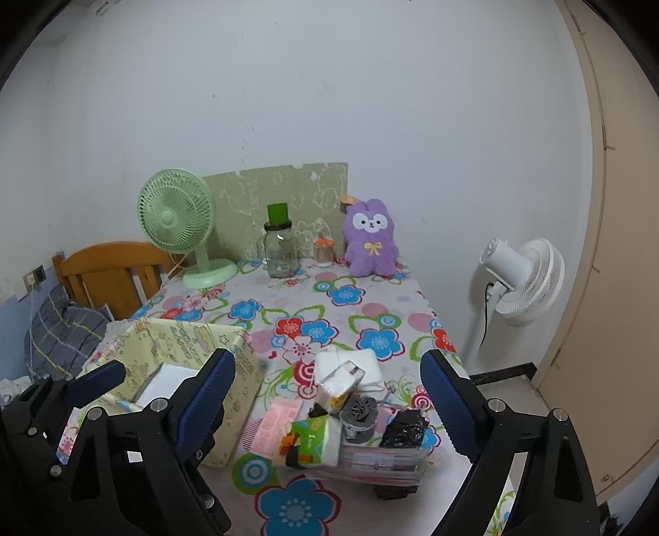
### For my lab report, what is the width of the purple plush rabbit at pixel x=371, y=252?
approx. 0.119 meters

### Which is farther from the spot the photo was taken from, the pink packet at pixel x=282, y=412 or the purple plush rabbit at pixel x=371, y=252?
the purple plush rabbit

